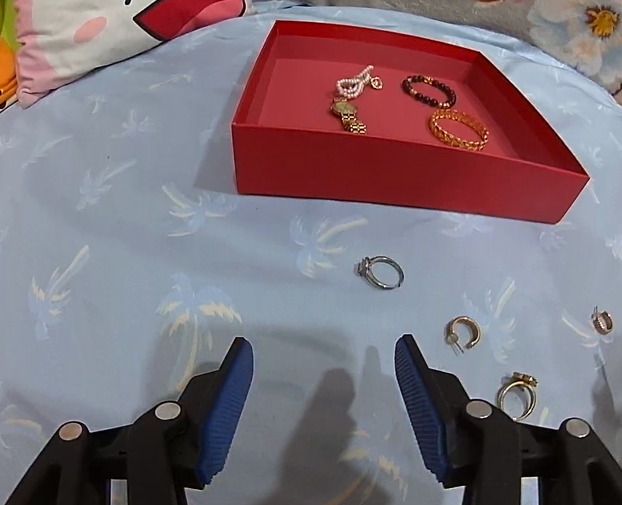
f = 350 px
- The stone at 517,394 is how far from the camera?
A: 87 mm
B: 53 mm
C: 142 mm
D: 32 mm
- C
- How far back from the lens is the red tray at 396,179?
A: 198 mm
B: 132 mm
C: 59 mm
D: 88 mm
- A
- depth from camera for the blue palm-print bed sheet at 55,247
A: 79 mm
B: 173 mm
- B
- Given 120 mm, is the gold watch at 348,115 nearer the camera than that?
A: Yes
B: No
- B
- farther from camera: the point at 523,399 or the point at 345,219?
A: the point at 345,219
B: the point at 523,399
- A
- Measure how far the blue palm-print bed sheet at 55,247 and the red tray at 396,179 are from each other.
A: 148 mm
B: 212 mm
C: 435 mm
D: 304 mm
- B
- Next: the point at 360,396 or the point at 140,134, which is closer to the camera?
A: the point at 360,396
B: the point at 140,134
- A
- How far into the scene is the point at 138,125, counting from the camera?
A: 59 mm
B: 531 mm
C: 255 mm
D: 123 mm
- C
